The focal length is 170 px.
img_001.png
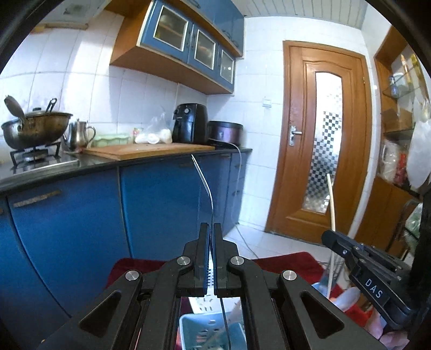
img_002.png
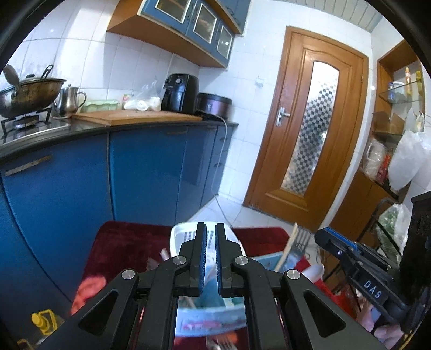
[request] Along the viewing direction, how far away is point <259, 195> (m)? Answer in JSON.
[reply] {"value_m": 1.622}
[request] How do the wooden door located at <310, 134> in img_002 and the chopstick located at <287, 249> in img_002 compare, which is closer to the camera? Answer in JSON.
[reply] {"value": "chopstick"}
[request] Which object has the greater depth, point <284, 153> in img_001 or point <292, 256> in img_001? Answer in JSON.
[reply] {"value": "point <284, 153> in img_001"}
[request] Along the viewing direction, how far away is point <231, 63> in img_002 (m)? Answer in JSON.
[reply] {"value_m": 1.294}
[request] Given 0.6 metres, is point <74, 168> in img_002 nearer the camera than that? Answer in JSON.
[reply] {"value": true}
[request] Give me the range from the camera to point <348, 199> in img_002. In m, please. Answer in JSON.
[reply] {"value_m": 1.078}
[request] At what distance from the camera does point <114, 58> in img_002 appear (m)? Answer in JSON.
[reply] {"value_m": 0.652}
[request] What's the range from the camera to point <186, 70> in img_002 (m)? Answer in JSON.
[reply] {"value_m": 1.264}
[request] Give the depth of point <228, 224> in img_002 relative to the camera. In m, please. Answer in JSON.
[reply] {"value_m": 1.417}
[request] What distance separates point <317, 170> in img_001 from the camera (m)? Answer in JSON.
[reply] {"value_m": 1.245}
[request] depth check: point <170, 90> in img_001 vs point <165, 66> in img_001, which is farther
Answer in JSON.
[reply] {"value": "point <170, 90> in img_001"}
